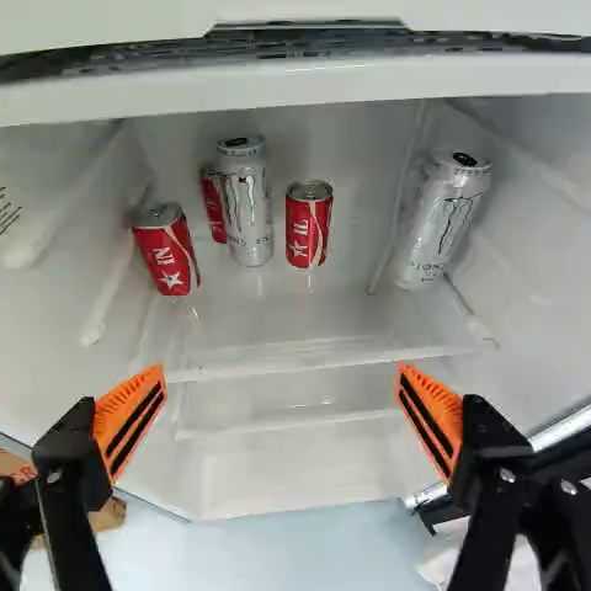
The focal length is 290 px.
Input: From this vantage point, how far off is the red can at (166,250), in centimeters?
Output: 32.2
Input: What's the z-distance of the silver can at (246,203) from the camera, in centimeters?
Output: 34.0
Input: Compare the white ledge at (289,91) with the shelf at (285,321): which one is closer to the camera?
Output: white ledge
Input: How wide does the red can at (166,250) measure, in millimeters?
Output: 56
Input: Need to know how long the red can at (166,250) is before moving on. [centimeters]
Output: 10.9
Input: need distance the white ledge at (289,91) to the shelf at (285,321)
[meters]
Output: 0.433
